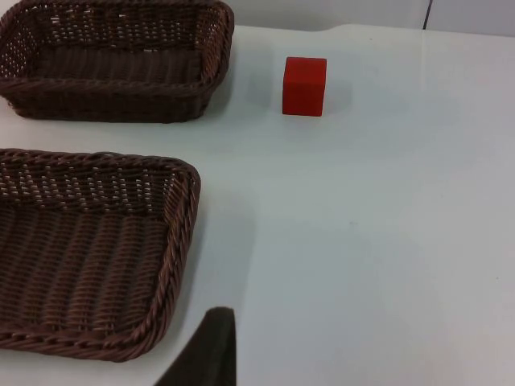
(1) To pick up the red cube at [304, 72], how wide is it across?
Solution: About 47mm
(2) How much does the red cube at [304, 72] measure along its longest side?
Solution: About 67mm
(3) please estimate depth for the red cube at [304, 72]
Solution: About 572mm
